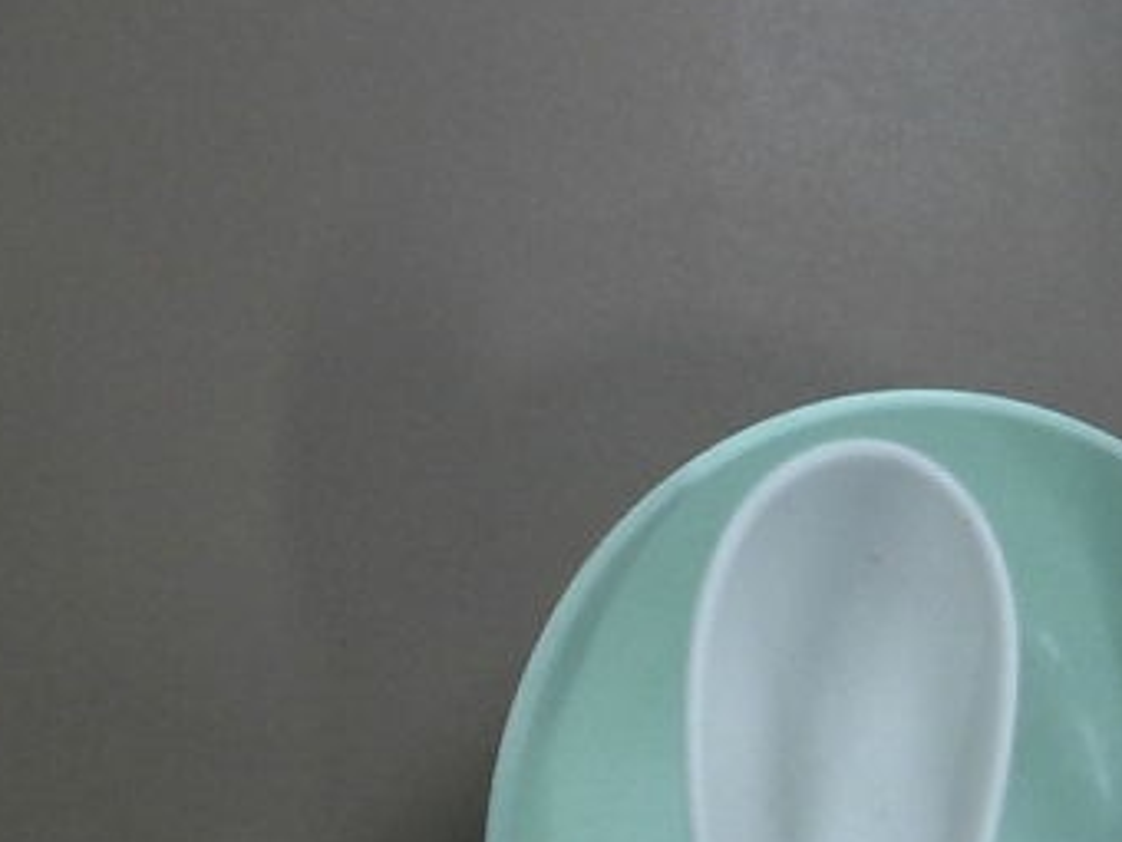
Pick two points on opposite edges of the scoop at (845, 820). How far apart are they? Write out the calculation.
Actual span ≈ 3.3 cm
Opposite edges: (691, 820), (994, 820)
Apparent span = 994 − 691 = 303 px
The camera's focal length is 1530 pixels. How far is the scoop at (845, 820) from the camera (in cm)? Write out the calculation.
Distance from the camera = focal length × actual span / apparent span = 1530 × 3.3 / 303 = 16.7 cm
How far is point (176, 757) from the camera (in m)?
0.245
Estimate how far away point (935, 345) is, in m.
0.302
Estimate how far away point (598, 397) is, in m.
0.281
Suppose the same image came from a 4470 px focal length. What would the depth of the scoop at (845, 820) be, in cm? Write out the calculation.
Distance from the camera = focal length × actual span / apparent span = 4470 × 3.3 / 303 = 48.7 cm
